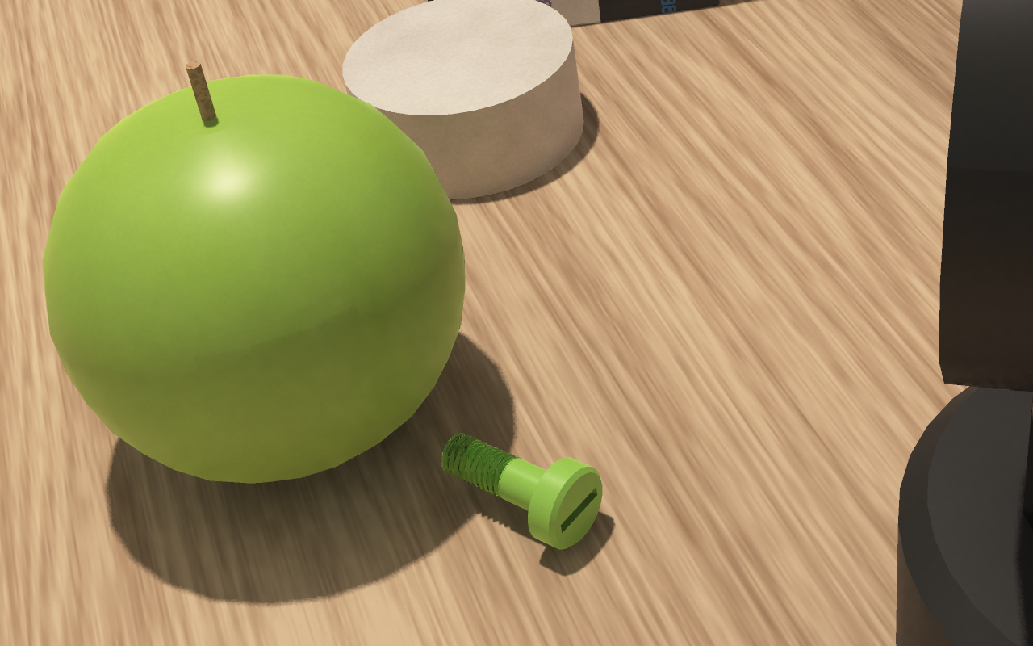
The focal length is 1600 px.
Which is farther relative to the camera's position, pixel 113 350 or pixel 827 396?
pixel 827 396

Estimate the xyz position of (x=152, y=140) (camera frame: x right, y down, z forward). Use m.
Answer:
(-0.061, -0.031, 0.269)

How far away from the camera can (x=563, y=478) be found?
0.269 metres

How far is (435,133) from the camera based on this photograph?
352 mm

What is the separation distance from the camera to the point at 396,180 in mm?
271

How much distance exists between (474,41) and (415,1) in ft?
0.243

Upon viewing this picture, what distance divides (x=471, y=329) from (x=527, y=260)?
2.4 centimetres

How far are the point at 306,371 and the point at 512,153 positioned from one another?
11.3cm

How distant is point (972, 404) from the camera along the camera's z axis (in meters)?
0.242

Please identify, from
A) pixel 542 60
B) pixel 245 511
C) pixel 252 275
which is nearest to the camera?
pixel 252 275

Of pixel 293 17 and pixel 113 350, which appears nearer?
pixel 113 350

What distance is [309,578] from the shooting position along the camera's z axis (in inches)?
11.05

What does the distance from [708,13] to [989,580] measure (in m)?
0.228

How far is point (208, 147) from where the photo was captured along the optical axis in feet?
0.865

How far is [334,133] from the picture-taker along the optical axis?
0.269 meters

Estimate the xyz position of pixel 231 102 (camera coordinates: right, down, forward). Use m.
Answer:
(-0.049, -0.037, 0.273)

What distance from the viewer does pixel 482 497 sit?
0.951 feet

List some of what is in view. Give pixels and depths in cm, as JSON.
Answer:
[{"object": "bolt", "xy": [531, 488], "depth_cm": 27.5}]
